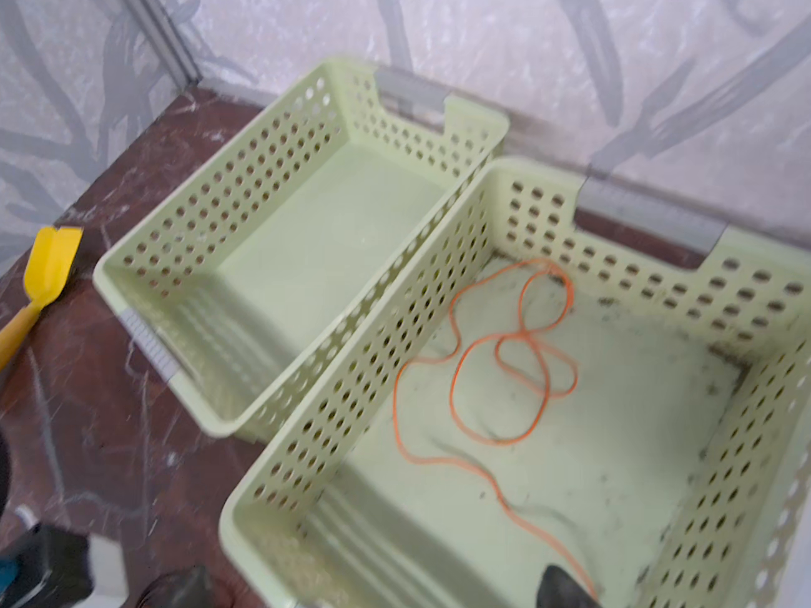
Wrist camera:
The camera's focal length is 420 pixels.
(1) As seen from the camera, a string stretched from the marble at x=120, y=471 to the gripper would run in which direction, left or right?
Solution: right
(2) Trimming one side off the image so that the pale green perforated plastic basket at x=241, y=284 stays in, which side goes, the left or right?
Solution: right
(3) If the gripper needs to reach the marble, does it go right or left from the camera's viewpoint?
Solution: left
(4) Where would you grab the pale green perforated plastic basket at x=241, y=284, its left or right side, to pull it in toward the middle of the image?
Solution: right
